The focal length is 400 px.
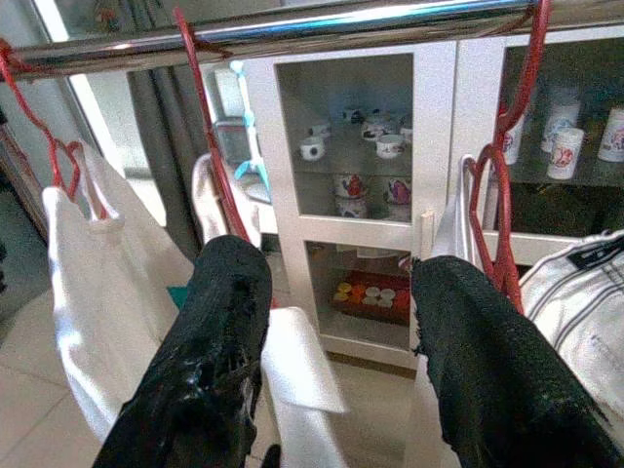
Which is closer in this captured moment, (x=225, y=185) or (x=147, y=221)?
(x=225, y=185)

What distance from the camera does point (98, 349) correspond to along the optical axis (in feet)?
0.91

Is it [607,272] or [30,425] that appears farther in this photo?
[30,425]

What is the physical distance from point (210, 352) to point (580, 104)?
31.90 inches

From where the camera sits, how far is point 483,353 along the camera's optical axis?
0.07 m

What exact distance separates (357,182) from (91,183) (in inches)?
24.49

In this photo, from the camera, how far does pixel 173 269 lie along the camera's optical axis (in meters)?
0.51

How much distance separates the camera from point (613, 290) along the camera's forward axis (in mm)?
328

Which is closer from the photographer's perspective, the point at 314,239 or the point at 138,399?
the point at 138,399

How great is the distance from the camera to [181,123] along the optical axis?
114.1 centimetres

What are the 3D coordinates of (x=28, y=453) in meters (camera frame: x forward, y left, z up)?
(0.972, 0.697, -0.550)

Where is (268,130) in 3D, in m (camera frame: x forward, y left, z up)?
(0.767, 0.085, 0.194)

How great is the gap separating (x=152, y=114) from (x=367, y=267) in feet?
2.49

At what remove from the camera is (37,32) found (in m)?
1.06

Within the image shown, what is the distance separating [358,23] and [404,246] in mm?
661

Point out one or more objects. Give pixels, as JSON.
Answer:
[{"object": "white glass-door cabinet", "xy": [375, 194]}]

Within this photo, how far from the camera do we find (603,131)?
0.68m

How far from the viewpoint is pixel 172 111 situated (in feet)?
3.70
